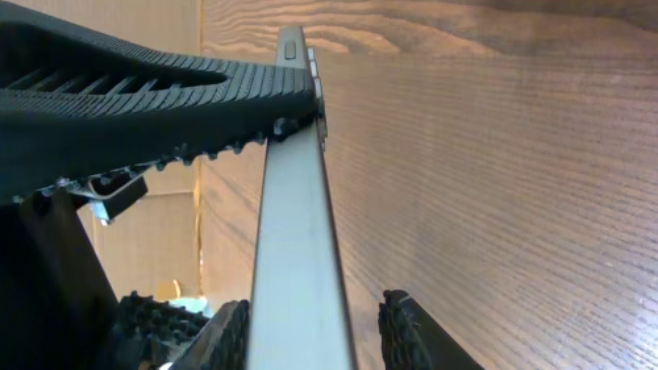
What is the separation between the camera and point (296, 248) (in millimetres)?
75

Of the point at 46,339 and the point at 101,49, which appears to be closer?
the point at 101,49

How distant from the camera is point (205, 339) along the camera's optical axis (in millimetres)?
77

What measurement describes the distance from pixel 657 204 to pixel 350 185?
203mm

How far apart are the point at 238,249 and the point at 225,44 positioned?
0.288m

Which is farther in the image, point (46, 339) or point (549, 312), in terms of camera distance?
point (549, 312)

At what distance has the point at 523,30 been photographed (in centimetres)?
20.3

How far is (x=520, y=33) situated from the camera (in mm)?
204

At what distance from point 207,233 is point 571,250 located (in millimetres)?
635

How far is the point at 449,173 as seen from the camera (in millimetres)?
250

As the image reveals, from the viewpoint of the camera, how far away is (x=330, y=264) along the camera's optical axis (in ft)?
0.238

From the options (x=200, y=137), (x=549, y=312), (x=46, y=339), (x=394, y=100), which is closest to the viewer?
(x=200, y=137)

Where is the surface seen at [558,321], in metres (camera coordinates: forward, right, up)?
(0.200, 0.103, -0.062)

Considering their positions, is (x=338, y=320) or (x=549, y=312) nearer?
(x=338, y=320)

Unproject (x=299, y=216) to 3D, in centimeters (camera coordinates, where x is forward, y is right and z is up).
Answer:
(8.1, -0.6, -0.6)

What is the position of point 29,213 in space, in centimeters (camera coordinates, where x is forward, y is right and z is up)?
(10.2, -7.6, -0.7)

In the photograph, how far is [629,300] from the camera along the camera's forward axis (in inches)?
6.85

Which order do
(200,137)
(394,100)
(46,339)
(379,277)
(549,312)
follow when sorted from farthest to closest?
(379,277)
(394,100)
(549,312)
(46,339)
(200,137)

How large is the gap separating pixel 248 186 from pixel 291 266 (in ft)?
1.572

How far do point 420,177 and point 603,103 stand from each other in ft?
0.367

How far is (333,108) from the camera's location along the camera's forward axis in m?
0.353

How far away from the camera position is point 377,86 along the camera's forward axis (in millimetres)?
301

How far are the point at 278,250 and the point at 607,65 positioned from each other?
0.542ft
